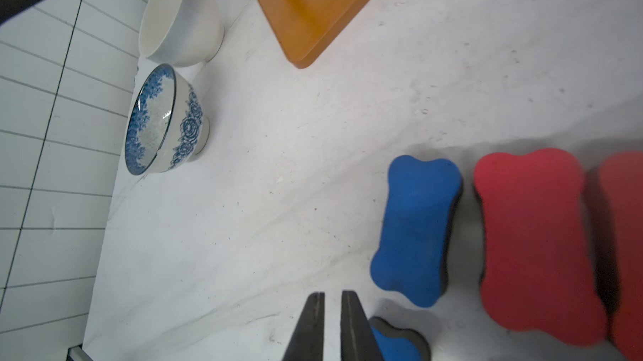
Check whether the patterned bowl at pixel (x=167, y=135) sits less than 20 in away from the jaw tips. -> yes
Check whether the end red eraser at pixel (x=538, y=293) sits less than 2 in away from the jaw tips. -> no
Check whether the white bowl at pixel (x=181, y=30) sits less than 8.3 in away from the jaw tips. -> no
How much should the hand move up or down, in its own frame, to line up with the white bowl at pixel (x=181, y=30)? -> up 3.9 in
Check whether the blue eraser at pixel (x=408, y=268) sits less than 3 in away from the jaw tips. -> yes
